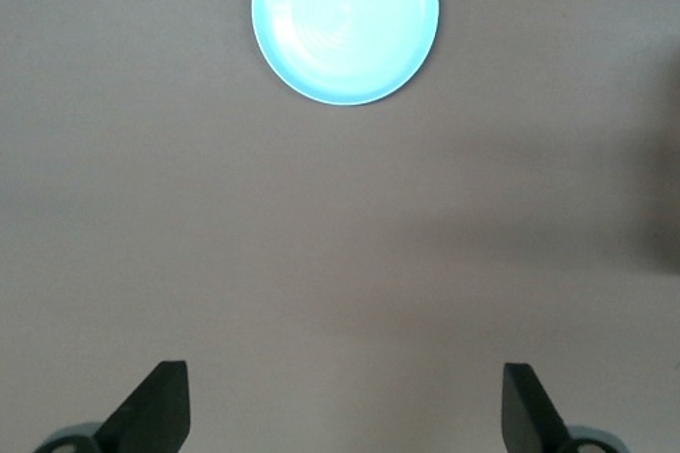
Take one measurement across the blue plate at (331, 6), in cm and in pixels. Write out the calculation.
Physical size ≈ 18.5 cm
Edge pixels: (252, 6), (438, 6)
Apparent size = 438 - 252 = 186 px
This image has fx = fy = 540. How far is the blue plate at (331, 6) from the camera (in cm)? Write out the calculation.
Distance = focal length * physical size / apparent size = 540 * 18.5 / 186 = 53.7 cm
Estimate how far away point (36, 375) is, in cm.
63.7
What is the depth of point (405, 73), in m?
0.54
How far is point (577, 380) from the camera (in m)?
0.63
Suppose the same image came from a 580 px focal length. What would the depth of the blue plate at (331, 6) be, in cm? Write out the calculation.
Distance = focal length * physical size / apparent size = 580 * 18.5 / 186 = 57.7 cm
